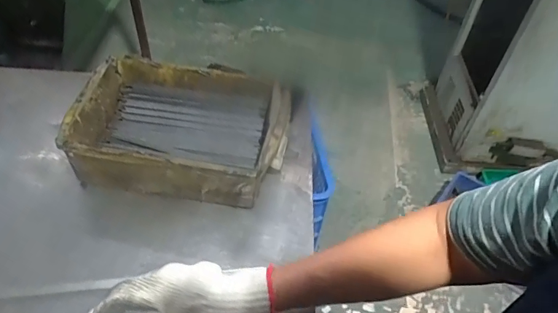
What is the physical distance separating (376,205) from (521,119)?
0.504 m

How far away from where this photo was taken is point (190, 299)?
36.9 cm

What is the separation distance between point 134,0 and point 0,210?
3.787 ft

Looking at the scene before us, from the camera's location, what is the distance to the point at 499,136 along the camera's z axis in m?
1.332

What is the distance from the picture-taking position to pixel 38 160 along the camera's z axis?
1.810 feet

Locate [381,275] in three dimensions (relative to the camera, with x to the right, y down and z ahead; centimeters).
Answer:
(9.7, 11.2, 39.9)

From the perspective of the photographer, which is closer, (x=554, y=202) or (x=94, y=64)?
(x=554, y=202)

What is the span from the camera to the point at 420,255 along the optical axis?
38.9 centimetres

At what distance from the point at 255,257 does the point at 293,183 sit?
0.118 meters

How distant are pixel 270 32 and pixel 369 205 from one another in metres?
1.155

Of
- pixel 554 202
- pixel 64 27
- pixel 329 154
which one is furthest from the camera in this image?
pixel 64 27

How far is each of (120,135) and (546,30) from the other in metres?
0.977

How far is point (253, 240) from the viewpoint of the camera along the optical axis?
50.2 centimetres

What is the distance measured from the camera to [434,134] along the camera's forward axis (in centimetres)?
155.4

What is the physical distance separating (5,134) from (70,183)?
0.476 feet

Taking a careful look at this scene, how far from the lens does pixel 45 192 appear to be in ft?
1.683

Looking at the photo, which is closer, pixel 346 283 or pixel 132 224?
pixel 346 283

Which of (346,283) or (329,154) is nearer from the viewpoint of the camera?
(346,283)

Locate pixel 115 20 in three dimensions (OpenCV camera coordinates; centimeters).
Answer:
(-75.1, -62.4, 194.7)

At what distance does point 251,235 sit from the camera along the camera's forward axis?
50.6 centimetres

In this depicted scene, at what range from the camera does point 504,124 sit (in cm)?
128.6

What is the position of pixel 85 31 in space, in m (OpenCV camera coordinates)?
(-0.849, -0.547, 1.858)

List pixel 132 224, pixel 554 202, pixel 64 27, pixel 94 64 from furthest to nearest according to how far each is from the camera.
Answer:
pixel 94 64, pixel 64 27, pixel 132 224, pixel 554 202
